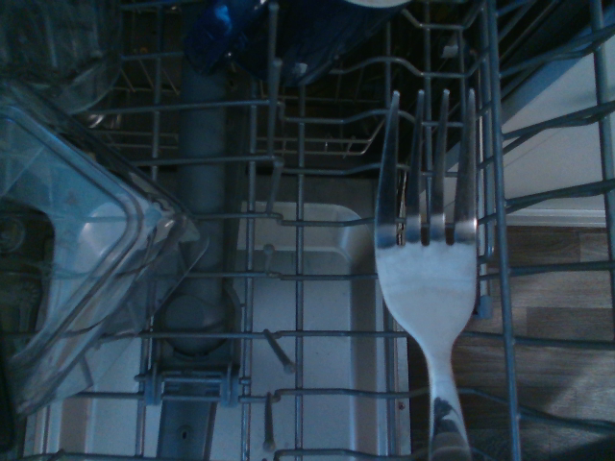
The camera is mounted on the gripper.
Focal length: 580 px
Pixel <163, 374>: more than 40 cm from the lens or not?
no

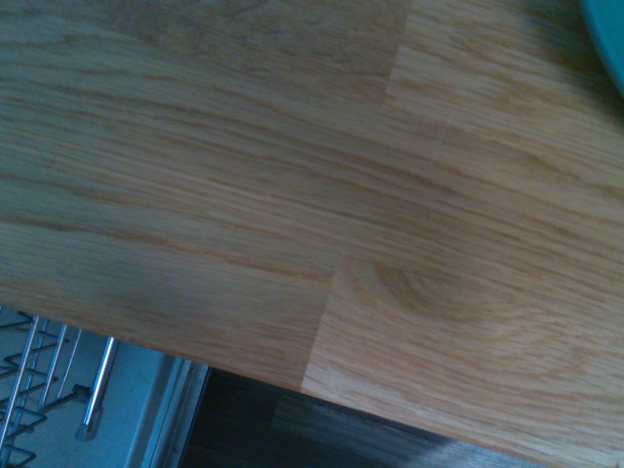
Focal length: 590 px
Pixel <21, 304>: more than 29 cm from the lens or not?
no

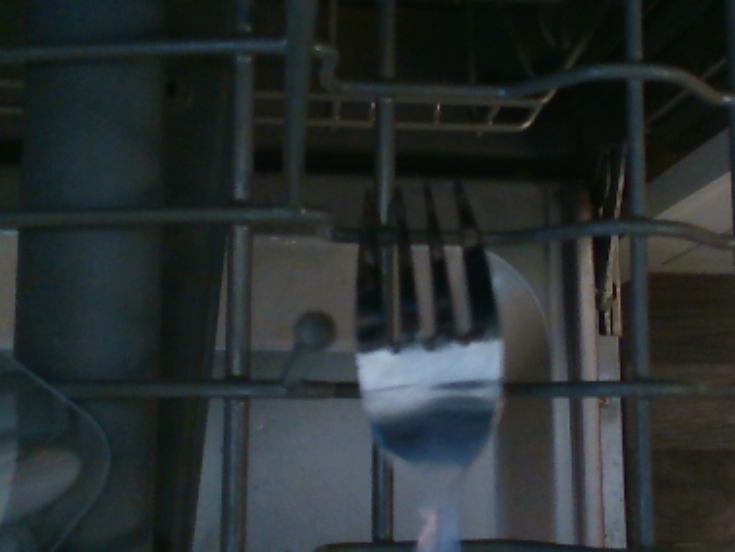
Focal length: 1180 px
Pixel <82, 218>: more than 9 cm from the lens or not?
yes

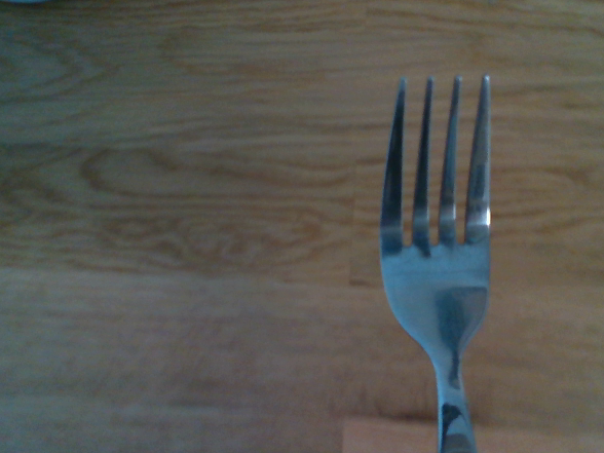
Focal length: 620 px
Pixel <369, 161>: more than 40 cm from the lens or not?
no

